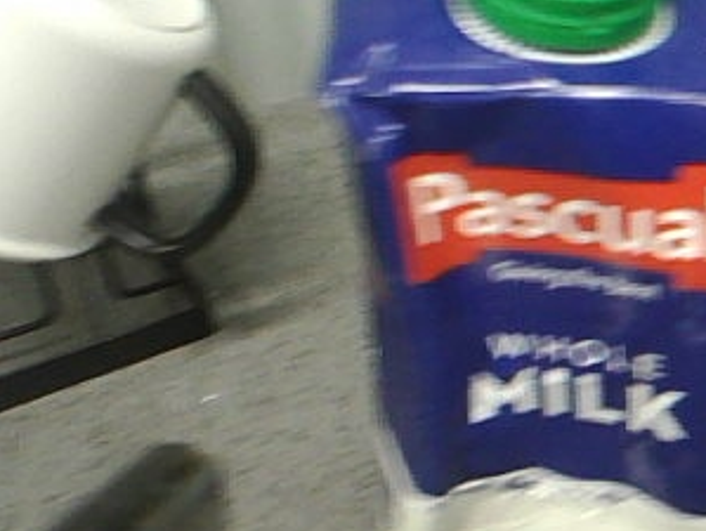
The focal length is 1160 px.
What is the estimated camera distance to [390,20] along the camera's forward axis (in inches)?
6.77

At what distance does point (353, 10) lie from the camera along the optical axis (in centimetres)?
17.5

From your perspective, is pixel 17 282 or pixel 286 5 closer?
pixel 17 282

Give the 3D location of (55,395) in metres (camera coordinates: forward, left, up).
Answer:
(0.410, 0.099, -0.044)

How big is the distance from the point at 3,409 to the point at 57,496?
49 millimetres

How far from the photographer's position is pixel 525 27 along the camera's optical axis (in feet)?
0.531

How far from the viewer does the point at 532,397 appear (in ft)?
0.621

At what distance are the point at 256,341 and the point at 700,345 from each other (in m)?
0.264

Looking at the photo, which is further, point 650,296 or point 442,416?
point 442,416

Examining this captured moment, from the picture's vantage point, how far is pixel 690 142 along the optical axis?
155 mm

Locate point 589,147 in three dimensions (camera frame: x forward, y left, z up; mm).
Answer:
(159, -33, 16)

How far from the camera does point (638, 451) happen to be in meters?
0.190

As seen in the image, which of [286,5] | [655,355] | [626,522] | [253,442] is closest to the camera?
[655,355]

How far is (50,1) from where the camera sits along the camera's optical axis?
1.076 ft

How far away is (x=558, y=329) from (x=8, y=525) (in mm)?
236

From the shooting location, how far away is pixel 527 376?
0.187 metres

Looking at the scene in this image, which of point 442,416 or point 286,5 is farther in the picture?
point 286,5

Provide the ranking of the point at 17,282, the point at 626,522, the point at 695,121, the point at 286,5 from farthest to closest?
the point at 286,5 → the point at 17,282 → the point at 626,522 → the point at 695,121

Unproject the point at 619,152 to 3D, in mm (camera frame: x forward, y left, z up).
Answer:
(159, -37, 16)

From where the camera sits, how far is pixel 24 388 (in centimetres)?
41.2

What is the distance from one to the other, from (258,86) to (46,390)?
232 millimetres

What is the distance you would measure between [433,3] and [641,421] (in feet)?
0.245

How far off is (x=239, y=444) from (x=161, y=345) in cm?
6.1
